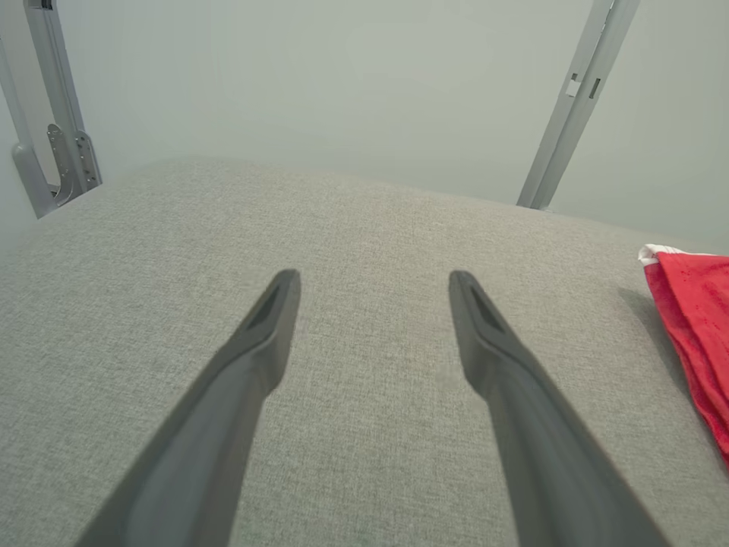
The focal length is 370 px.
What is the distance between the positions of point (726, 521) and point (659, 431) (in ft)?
0.160

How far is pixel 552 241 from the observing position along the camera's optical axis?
380 mm

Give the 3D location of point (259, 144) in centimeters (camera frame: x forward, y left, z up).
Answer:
(77.4, 22.2, 27.3)

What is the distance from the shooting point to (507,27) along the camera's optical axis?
1.994 feet

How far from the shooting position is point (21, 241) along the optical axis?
0.296m

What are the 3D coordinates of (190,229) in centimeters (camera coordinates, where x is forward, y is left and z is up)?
(31.8, 15.0, 3.8)

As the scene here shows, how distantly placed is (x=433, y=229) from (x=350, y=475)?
0.244 m

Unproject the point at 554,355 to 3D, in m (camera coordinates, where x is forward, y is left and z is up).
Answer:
(0.248, -0.127, -0.055)

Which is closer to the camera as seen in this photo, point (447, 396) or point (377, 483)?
point (377, 483)

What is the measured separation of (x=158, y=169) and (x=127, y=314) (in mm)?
262

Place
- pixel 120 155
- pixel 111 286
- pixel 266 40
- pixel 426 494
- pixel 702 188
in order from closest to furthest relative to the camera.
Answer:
pixel 426 494 < pixel 111 286 < pixel 266 40 < pixel 702 188 < pixel 120 155

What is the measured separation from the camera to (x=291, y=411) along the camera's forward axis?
199 mm

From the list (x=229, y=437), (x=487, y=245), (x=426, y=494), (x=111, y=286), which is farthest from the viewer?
(x=487, y=245)

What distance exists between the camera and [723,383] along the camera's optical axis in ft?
0.706

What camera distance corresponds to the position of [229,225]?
1.073ft

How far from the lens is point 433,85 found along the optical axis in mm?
674

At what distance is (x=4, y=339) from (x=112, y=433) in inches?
4.09

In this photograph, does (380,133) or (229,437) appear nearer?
(229,437)

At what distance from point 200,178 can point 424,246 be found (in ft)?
0.861

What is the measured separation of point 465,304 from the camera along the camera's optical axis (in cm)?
9.1

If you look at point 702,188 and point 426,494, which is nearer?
point 426,494

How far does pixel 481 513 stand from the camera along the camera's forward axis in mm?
174

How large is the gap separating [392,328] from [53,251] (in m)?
0.270
